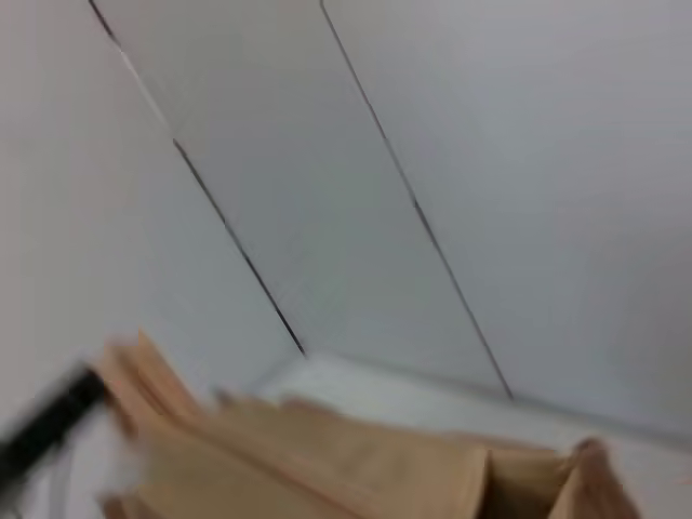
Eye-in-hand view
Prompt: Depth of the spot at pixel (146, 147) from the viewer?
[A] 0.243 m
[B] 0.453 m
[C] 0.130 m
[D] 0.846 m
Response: D

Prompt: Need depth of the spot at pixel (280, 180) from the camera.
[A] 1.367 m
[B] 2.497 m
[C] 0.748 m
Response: C

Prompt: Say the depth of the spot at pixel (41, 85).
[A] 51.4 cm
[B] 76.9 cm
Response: B

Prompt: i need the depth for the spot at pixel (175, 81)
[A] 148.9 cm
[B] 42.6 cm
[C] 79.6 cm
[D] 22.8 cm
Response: C

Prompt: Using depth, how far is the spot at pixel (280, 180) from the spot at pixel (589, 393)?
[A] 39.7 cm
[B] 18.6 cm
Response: A

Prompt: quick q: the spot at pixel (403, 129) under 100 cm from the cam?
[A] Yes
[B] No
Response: A

